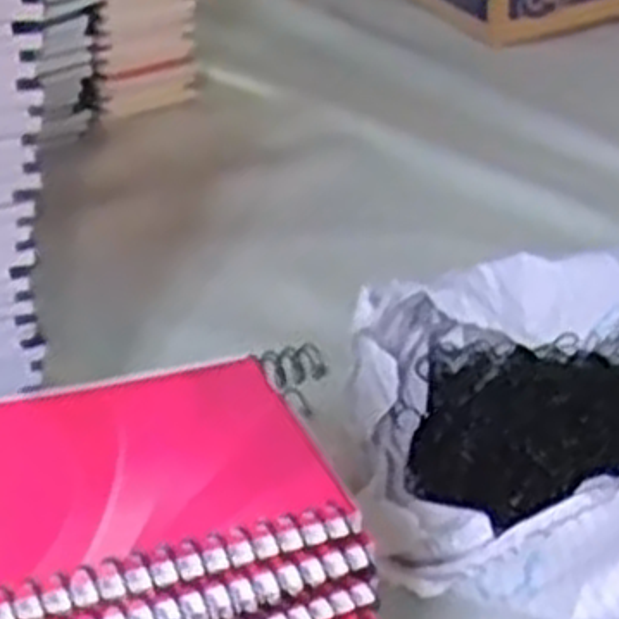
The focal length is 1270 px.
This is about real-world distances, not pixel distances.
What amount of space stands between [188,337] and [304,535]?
1.400ft

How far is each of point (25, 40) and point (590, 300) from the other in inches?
11.02

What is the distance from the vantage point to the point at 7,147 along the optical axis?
1.624ft

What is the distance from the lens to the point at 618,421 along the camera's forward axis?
54.9cm

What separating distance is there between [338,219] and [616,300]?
1.030 feet

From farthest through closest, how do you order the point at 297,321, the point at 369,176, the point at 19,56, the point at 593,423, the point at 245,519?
the point at 369,176, the point at 297,321, the point at 593,423, the point at 19,56, the point at 245,519

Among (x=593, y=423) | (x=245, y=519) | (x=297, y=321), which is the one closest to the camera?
(x=245, y=519)

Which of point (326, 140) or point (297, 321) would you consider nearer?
point (297, 321)

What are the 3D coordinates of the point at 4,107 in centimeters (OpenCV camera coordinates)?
(-11.7, -7.7, 48.7)

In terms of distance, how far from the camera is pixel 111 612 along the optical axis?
1.028 feet

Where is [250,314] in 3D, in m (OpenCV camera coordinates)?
(-0.035, 0.003, 0.762)

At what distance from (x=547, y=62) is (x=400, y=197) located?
1.376 ft

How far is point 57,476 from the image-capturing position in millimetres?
335

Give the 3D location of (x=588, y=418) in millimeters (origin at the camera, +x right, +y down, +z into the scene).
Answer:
(120, 47, 549)

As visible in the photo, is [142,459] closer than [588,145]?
Yes

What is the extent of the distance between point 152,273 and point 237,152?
19.0 cm

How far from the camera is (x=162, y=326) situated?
2.470ft

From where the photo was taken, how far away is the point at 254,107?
1035 mm

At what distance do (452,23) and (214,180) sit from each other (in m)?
0.426

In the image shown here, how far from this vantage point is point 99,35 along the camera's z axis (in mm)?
942

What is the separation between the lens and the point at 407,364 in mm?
584

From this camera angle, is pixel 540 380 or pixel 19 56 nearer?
pixel 19 56

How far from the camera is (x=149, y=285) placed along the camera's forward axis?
79.6 centimetres
